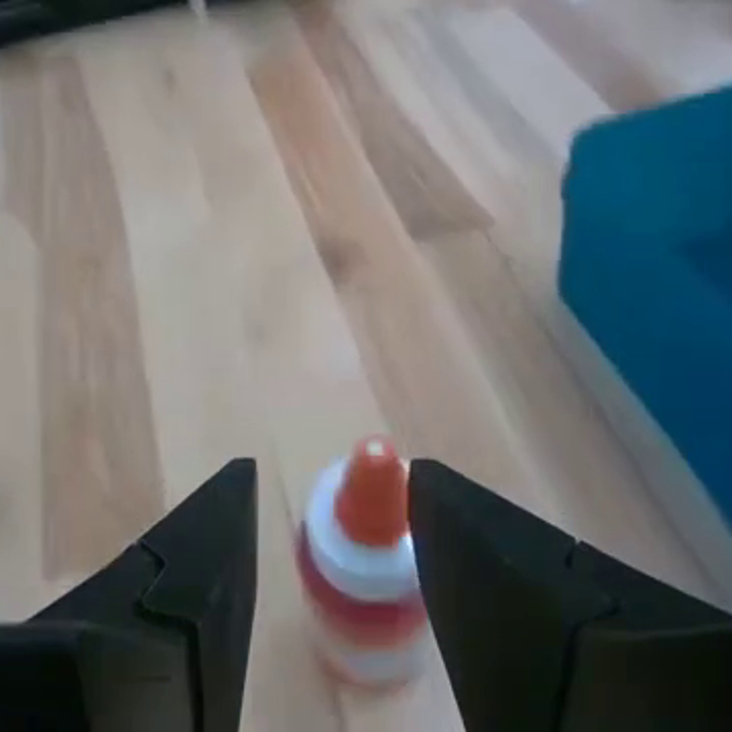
1. Relative move from jaws to the orange bottle at [354, 560]?
Travel 5 millimeters to the right, 21 millimeters down and 8 millimeters forward.
